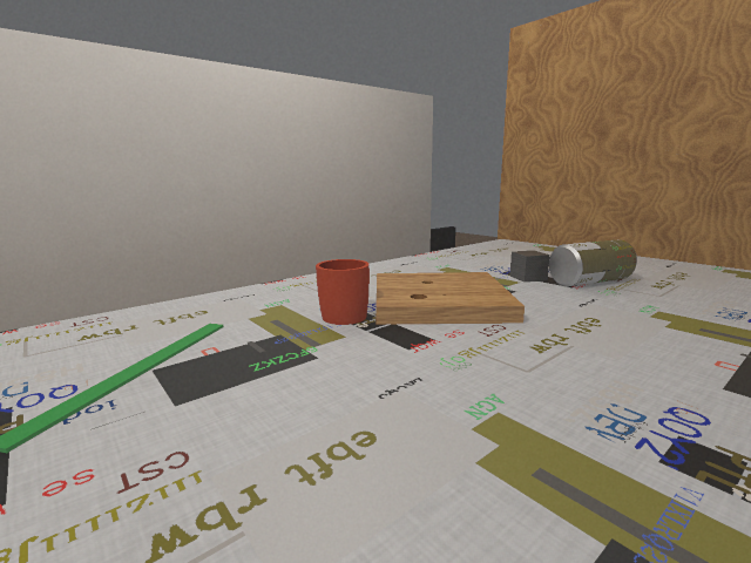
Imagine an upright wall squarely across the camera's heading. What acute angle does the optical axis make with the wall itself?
75°
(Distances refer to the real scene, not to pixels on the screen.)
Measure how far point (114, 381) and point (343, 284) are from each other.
0.239 m
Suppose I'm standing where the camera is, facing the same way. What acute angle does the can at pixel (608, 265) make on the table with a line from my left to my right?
21°
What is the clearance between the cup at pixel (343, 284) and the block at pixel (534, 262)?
0.292 m
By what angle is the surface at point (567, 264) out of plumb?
0°
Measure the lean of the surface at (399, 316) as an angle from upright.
0°
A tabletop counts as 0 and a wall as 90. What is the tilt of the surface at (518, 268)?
90°
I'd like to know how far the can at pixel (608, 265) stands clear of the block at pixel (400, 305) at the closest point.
0.104 m
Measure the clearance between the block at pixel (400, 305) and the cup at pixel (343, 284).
0.010 m
